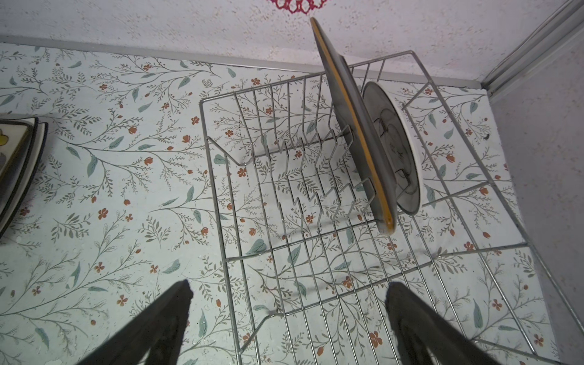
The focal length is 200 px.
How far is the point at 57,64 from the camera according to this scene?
1.441 feet

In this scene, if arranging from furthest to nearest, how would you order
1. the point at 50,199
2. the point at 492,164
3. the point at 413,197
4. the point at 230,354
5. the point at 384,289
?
the point at 492,164
the point at 50,199
the point at 384,289
the point at 230,354
the point at 413,197

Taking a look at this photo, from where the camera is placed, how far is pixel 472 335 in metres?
0.295

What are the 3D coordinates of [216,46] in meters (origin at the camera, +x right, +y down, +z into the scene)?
(-0.168, -0.282, 0.467)

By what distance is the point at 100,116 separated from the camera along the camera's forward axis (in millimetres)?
401

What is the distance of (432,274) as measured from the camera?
321 mm

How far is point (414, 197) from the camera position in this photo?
25.4 centimetres

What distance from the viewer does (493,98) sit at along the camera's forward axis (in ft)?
1.551

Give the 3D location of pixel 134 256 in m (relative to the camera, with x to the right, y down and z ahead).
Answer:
(-0.244, 0.116, 0.320)

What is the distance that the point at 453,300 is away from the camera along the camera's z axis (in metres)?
0.310

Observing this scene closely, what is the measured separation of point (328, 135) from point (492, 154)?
318mm

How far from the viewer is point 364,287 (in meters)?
0.297

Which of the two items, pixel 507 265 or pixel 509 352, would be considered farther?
pixel 507 265

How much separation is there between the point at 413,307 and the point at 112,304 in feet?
1.306

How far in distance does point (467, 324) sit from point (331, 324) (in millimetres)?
202

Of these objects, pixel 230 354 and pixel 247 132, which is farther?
pixel 247 132

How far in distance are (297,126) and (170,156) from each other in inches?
9.64

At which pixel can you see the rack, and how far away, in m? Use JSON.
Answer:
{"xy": [328, 268], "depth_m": 0.318}
